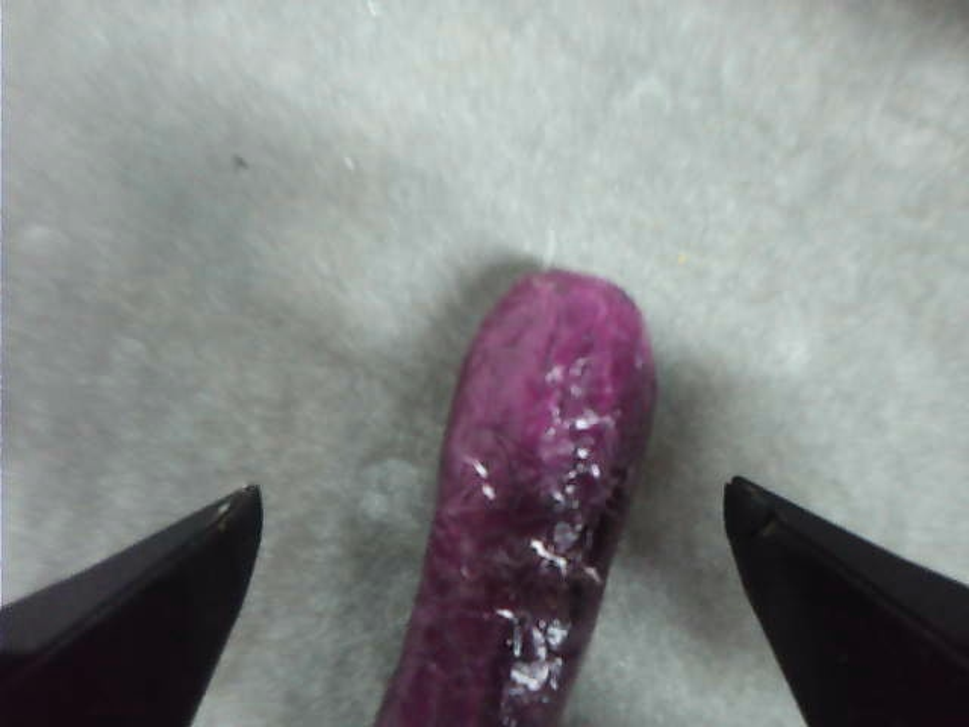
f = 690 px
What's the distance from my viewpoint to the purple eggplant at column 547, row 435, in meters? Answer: Roughly 0.128 metres
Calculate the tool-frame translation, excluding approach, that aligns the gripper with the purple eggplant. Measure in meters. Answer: Right by 0.010 metres, up by 0.015 metres
